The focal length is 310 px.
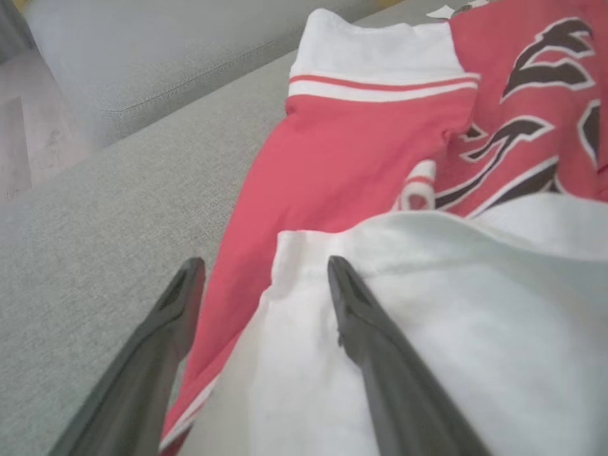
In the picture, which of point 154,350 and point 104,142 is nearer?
point 154,350

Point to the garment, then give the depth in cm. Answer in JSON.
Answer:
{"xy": [340, 158], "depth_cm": 14.7}

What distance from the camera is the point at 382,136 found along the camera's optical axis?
0.483ft

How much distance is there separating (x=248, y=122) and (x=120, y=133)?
285 mm

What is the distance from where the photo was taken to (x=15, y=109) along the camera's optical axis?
138.9cm

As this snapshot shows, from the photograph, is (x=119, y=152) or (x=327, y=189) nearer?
(x=327, y=189)

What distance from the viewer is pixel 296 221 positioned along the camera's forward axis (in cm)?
12.7

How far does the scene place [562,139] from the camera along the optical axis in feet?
0.375

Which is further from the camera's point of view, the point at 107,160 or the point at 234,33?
the point at 234,33

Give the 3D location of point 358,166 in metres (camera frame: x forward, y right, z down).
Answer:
(0.139, 0.023, -0.027)

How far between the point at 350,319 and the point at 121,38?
2.200 ft

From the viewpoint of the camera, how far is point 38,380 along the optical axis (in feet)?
0.356

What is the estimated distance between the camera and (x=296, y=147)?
157 mm

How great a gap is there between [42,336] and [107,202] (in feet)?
0.296

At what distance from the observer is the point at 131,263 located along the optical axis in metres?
0.145

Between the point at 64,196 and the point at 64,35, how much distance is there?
0.811 metres

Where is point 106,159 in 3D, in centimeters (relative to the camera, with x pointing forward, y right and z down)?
(22.6, -15.5, -5.4)

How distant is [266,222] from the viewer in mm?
128
